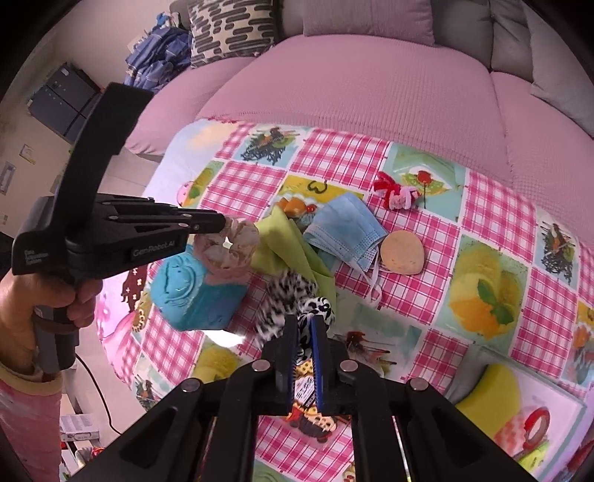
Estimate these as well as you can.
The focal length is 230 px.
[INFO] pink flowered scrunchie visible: yes
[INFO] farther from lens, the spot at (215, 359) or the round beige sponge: the spot at (215, 359)
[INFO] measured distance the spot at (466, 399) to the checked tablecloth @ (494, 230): 0.202 m
